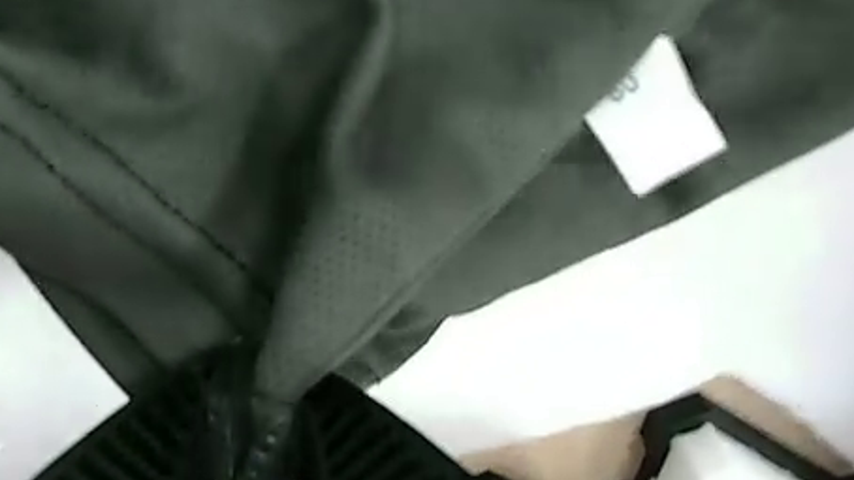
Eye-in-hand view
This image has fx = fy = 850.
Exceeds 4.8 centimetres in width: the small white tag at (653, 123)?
nope
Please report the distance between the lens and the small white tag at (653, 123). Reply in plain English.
The depth of the small white tag at (653, 123) is 16.4 centimetres.
